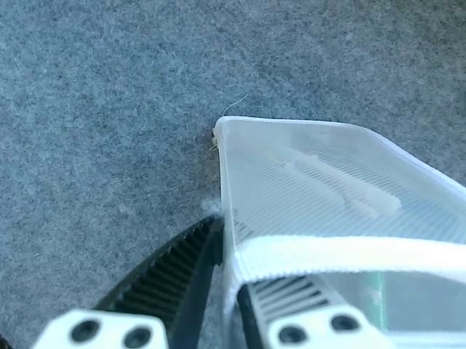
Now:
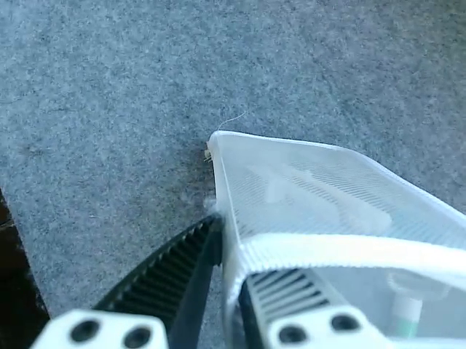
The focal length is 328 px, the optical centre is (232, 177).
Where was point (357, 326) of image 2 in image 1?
on the gripper
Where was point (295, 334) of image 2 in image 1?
on the gripper
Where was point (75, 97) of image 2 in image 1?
out of view
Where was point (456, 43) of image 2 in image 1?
out of view
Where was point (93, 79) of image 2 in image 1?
out of view
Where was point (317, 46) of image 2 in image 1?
out of view
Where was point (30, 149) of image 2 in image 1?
out of view
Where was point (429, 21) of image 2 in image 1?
out of view
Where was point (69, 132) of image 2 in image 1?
out of view
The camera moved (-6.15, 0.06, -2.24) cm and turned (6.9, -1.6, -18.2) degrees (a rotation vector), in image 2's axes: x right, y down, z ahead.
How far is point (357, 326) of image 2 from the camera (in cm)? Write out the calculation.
In image 1: it moves with the camera, so can't triangulate
Depth: about 7.2 cm
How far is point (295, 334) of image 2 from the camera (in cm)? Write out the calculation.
In image 1: it moves with the camera, so can't triangulate
Depth: about 7.4 cm
